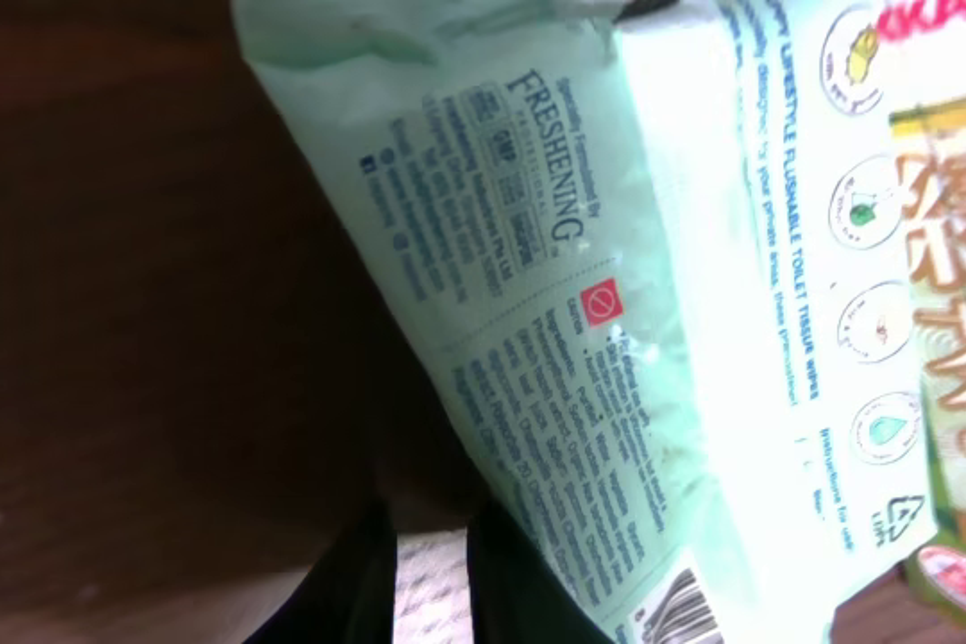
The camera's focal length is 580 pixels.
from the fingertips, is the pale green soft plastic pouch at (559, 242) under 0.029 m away No
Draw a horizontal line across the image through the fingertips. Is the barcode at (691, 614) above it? No
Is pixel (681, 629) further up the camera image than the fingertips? No
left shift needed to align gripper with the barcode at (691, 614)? No
